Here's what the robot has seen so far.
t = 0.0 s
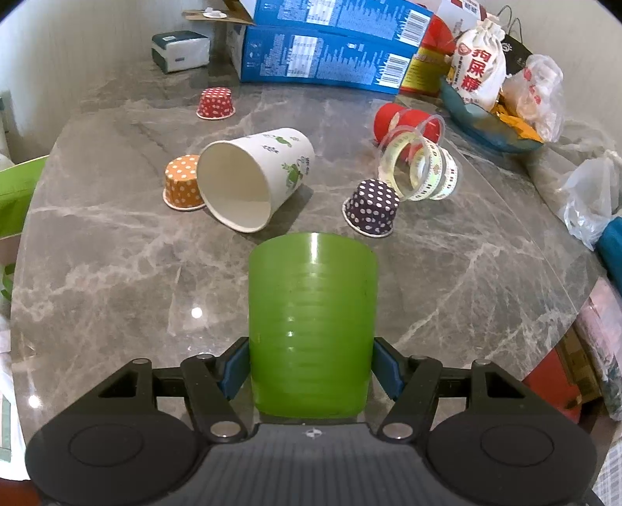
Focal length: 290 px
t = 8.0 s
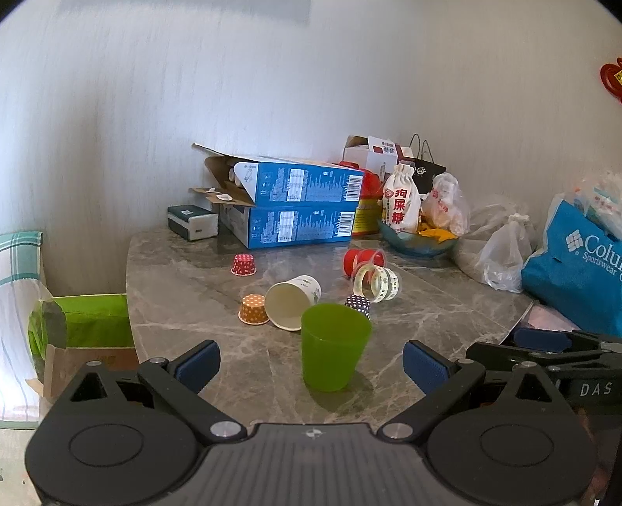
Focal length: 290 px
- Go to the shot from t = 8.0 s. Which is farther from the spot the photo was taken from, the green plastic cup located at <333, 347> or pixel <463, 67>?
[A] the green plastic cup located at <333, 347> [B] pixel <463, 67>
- [B] pixel <463, 67>
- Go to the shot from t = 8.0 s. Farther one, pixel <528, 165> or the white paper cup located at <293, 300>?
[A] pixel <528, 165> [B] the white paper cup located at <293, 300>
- [A] pixel <528, 165>
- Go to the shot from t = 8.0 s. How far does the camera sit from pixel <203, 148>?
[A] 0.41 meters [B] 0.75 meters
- [B] 0.75 meters
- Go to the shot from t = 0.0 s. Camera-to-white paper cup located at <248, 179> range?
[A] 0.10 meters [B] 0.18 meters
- [B] 0.18 meters
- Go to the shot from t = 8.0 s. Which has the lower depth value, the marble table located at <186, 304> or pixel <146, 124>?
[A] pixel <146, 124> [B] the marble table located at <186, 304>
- [B] the marble table located at <186, 304>
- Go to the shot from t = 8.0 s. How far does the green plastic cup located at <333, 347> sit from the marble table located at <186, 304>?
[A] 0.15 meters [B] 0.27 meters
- [B] 0.27 meters
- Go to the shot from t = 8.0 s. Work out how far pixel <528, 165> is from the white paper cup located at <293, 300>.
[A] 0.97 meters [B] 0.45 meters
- [A] 0.97 meters
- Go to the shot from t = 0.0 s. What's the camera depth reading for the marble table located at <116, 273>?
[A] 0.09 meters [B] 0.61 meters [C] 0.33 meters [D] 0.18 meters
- [D] 0.18 meters
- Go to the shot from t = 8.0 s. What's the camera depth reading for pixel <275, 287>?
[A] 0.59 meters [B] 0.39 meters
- [B] 0.39 meters
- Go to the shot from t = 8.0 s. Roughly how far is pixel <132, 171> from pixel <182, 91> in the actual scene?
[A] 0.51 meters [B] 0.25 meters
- [B] 0.25 meters
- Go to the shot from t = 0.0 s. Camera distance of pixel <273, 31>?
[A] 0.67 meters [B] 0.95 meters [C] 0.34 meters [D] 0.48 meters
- [C] 0.34 meters
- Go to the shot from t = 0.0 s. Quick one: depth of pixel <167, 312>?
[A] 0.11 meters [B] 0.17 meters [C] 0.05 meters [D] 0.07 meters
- [B] 0.17 meters
